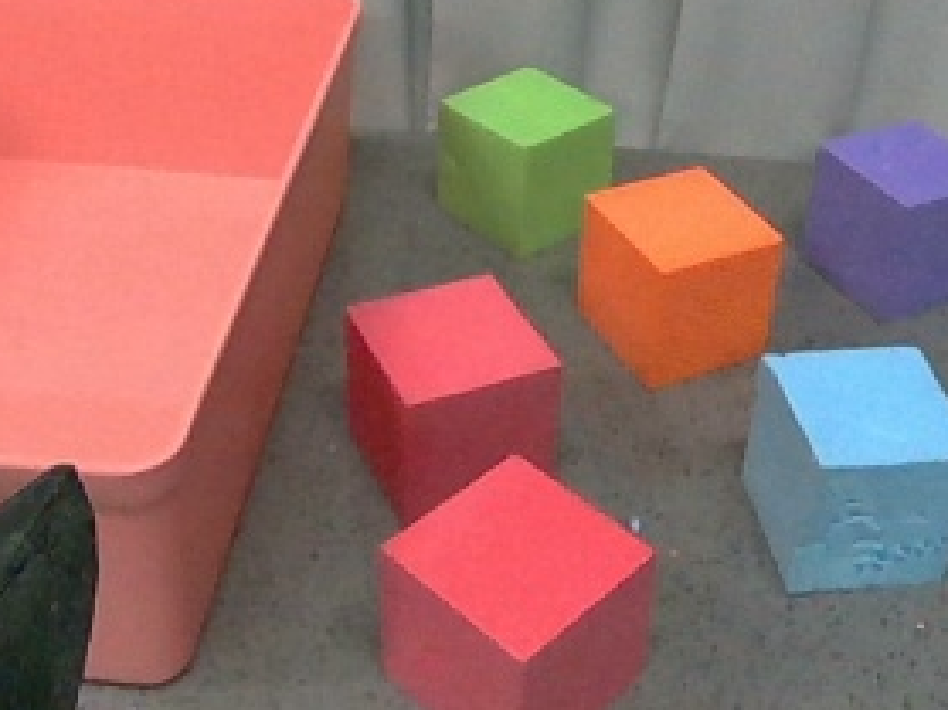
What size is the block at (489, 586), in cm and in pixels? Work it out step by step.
Physical span ~ 8.4 cm
Opposite edges: (416, 524), (617, 696)
Span in the image = sqrt((617 - 416)**2 + (696 - 524)**2) = 265 px
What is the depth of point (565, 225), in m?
0.653
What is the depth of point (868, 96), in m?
0.725
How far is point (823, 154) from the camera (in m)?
0.621
